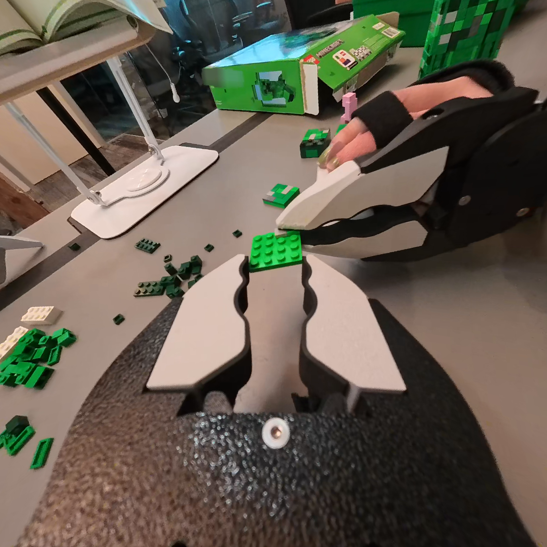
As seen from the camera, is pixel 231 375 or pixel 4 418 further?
pixel 4 418

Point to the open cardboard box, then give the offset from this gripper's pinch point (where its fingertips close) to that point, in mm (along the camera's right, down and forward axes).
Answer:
[295,71], offset (35, -310, 219)

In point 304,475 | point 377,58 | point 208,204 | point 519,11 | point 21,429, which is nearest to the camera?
point 304,475

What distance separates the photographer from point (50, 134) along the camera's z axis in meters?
2.602

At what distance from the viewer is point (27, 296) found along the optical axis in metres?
0.274

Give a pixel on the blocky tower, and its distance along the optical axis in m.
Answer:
[465, 32], 0.245 m

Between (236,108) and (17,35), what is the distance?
0.364 meters

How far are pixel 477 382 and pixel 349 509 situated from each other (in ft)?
0.449

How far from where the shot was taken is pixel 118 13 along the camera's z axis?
27.5 centimetres

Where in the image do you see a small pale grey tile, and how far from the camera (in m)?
[281,232], 0.146 m

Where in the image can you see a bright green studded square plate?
(275, 251)

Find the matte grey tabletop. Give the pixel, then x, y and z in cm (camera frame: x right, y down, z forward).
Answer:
(414, 310), at (9.9, 2.6, 16.1)

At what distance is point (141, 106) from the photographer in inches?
113.86

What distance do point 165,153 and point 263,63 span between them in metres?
0.233

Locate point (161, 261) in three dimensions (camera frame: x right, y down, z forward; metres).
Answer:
(-0.126, -0.014, 0.257)

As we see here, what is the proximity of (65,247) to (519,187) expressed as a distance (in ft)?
1.540

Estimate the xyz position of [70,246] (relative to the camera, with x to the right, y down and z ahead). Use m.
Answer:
(-0.271, -0.036, 0.307)

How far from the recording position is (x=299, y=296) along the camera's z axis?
0.189 m

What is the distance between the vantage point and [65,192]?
2.294m

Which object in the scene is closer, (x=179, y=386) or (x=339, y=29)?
(x=179, y=386)

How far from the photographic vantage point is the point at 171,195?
0.345 metres

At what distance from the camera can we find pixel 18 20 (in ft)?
0.695
